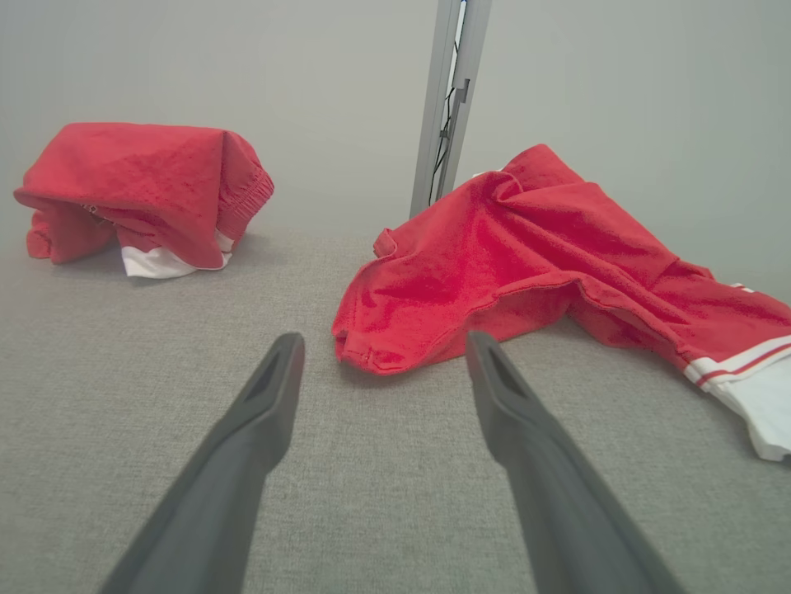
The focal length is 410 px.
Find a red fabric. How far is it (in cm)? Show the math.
Pixel: (152, 184)
Opposite edges: (16, 190), (267, 199)
Size in the image = √((267 - 16)² + (199 - 190)²) = 251 px
Real size ≈ 16.7 cm
Depth = focal length × real size / size in the image = 410 × 16.7 / 251 = 27.3 cm
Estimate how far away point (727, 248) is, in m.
0.772
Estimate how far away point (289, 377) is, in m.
0.087
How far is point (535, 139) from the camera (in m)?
0.668
